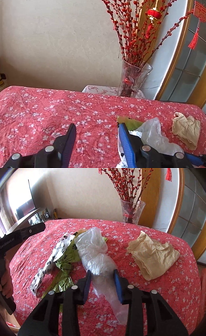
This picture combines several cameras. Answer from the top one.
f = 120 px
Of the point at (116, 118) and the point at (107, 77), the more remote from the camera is the point at (107, 77).
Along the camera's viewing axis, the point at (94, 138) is 7.4 inches out.
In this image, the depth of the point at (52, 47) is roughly 27.1 inches.
